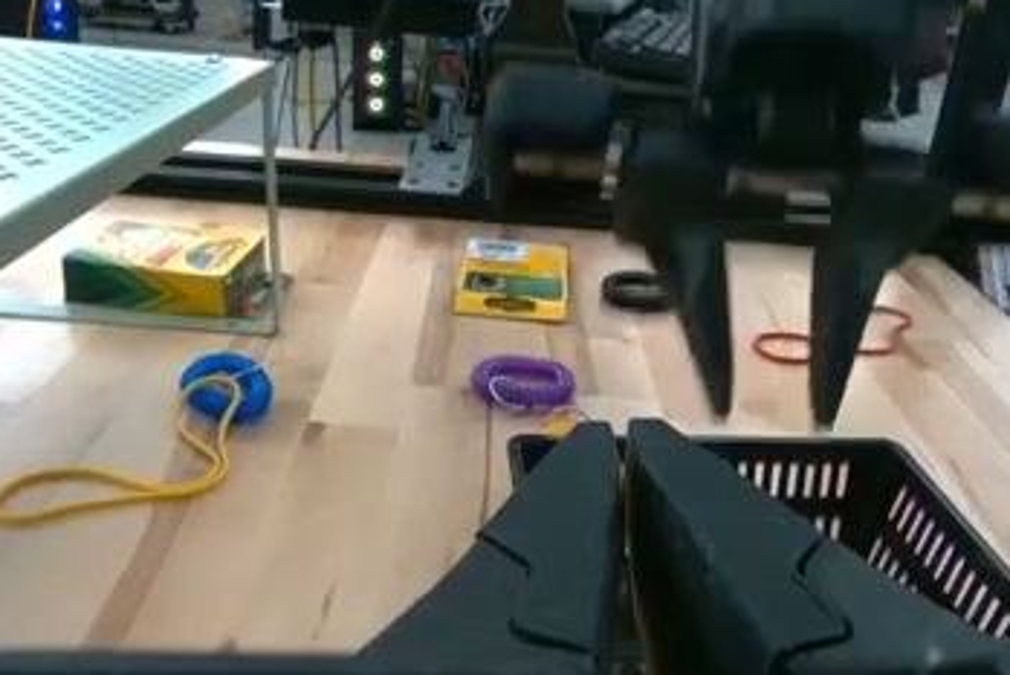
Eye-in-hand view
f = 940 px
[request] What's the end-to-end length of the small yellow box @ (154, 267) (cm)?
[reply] 11.4 cm
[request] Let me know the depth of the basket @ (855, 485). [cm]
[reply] 37.5 cm
